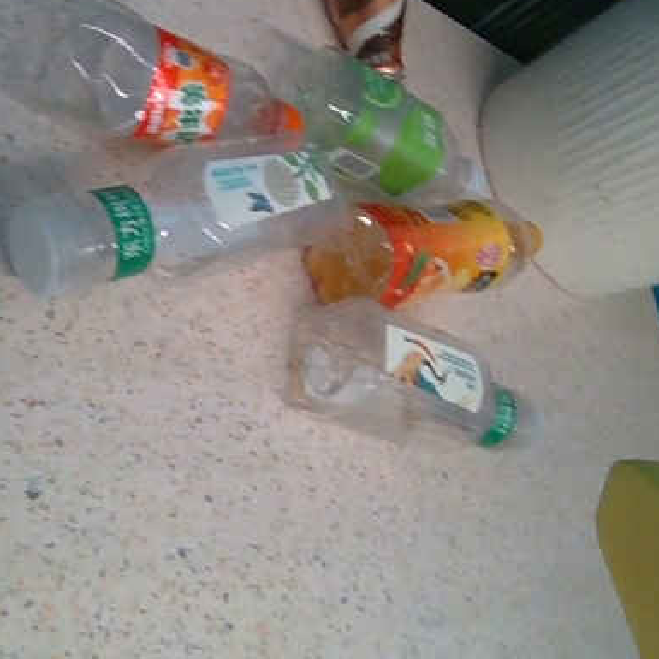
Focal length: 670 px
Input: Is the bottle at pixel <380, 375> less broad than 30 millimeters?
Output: nope
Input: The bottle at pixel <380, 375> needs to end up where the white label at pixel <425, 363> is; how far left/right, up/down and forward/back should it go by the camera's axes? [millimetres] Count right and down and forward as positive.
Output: 26, -2, 21
